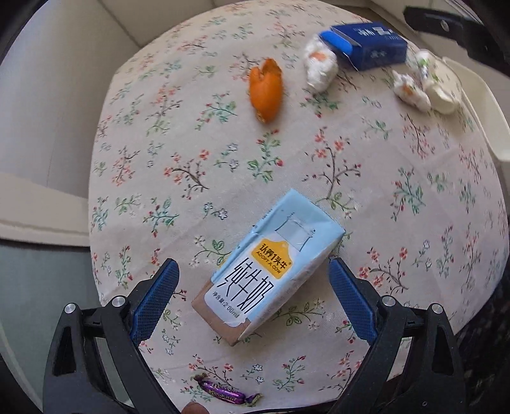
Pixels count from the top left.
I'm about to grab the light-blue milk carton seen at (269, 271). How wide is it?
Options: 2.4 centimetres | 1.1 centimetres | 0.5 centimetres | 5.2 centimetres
5.2 centimetres

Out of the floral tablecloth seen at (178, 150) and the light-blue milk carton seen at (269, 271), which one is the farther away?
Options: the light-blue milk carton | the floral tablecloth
the floral tablecloth

